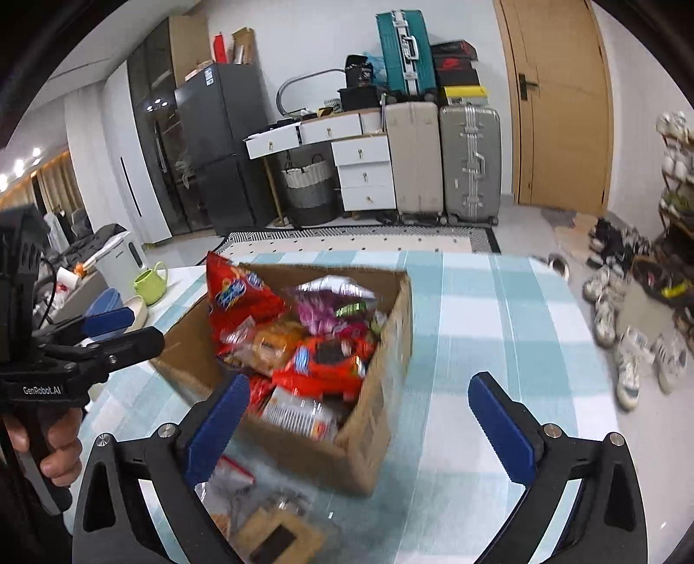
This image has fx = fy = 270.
In this image, the green watering can at pixel 150,282 is behind the cardboard box at pixel 382,391 by roughly fifty-four centimetres.
Measured point to point, the green watering can at pixel 150,282 and the purple bag at pixel 330,308 are eighty-five centimetres apart.
From where the picture was taken, the big red chip bag at pixel 234,295 is about twenty-three centimetres away.
The depth of the surface at 456,348 is thirty centimetres.
